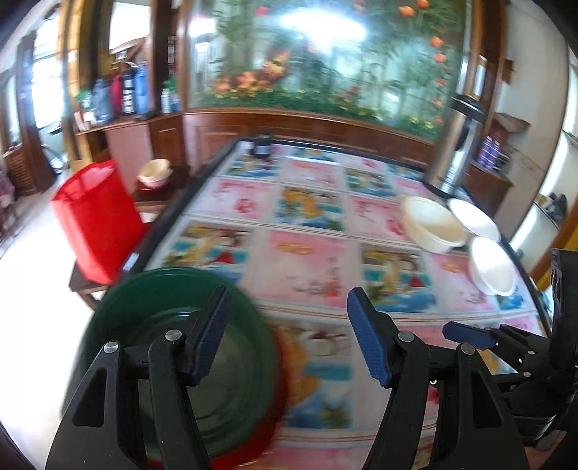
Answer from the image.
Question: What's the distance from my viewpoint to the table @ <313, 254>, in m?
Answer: 0.333 m

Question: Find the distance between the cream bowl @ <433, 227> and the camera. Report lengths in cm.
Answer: 41.0 cm

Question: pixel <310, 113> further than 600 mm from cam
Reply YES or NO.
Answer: YES

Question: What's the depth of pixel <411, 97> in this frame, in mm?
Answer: 1076 mm

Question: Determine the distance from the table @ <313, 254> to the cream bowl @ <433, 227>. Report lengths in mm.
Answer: 282 mm

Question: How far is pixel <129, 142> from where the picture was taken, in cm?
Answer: 111.5 cm

